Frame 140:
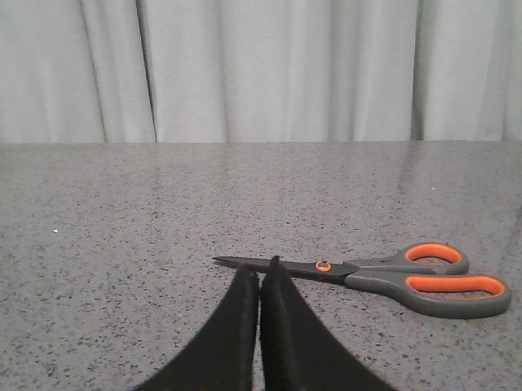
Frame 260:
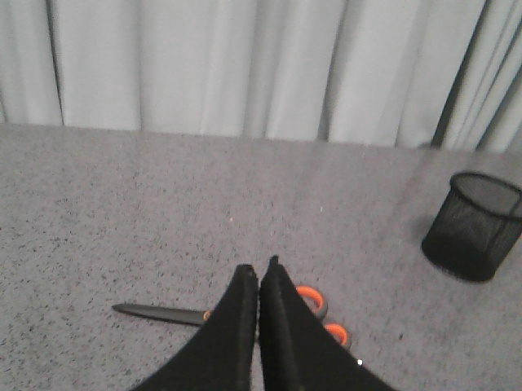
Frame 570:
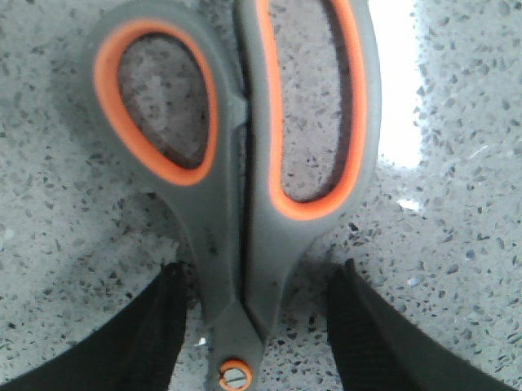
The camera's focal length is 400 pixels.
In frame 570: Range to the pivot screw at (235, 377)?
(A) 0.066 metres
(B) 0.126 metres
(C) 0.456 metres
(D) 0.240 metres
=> B
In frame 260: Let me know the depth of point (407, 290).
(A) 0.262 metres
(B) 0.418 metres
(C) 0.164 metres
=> B
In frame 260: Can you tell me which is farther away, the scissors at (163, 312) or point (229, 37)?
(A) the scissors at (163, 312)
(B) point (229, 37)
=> B
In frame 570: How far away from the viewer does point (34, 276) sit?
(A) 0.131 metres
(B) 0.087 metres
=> A
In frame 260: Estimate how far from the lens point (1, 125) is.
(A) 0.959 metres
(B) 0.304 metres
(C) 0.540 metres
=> C
